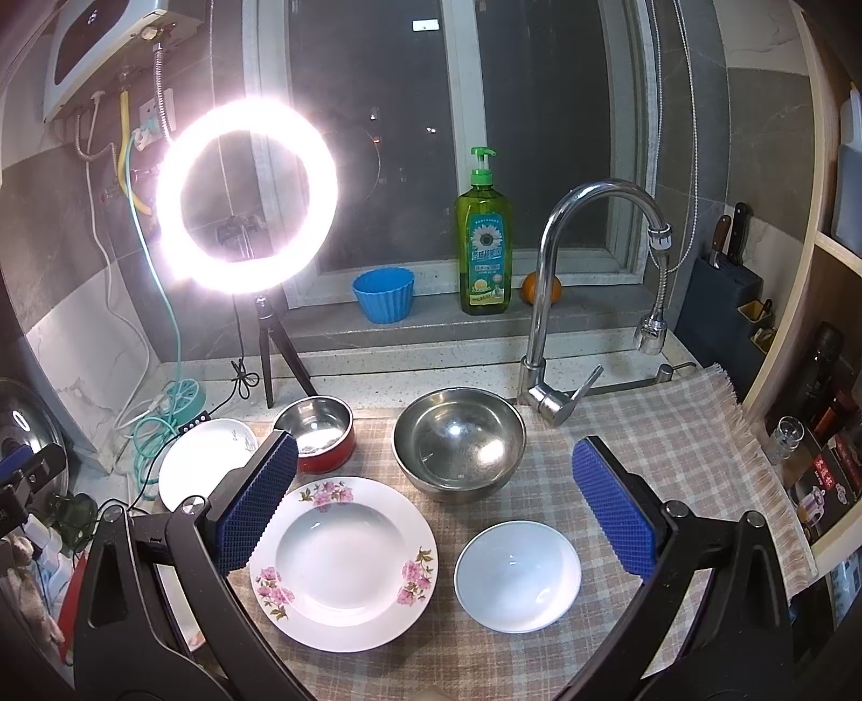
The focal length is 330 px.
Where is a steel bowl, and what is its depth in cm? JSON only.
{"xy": [458, 441], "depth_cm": 38.0}
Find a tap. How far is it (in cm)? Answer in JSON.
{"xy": [540, 333], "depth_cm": 40.1}
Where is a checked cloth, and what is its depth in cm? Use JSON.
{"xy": [673, 431], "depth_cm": 37.8}
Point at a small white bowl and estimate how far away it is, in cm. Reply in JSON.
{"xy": [516, 574], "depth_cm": 25.8}
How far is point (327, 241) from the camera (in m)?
0.61
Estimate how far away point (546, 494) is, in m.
0.34
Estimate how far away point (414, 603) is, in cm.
23.1
